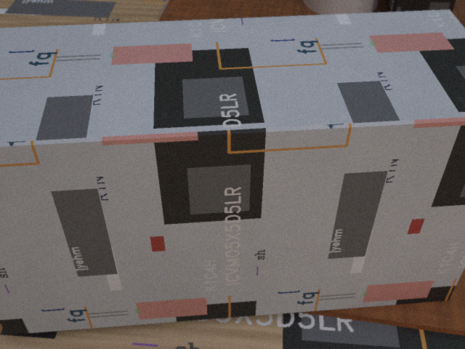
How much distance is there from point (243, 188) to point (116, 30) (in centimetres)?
7.2

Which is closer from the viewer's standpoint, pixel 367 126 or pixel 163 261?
pixel 367 126

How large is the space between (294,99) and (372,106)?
2.2 cm

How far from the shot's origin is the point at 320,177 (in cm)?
16.2

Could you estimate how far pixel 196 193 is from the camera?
0.161 m

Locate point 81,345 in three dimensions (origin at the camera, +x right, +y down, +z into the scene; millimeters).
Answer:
(-57, 64, 204)

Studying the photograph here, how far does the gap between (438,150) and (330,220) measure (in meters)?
0.039

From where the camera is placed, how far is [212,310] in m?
0.204

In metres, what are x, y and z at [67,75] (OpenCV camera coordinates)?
(-0.050, -0.030, 0.166)

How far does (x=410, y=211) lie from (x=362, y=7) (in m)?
0.245

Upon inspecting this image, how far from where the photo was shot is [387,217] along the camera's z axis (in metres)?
0.177

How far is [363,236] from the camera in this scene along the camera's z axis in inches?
7.18

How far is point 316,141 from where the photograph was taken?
0.497 feet

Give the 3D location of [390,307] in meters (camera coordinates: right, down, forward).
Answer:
(0.062, 0.052, 0.213)

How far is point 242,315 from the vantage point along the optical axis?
209 millimetres

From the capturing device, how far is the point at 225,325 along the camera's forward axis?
0.691 feet

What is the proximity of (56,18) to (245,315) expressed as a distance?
27.8cm

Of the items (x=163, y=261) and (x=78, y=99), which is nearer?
(x=78, y=99)

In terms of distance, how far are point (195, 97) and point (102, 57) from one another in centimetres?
3.7

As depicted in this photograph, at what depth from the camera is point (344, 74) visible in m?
0.167
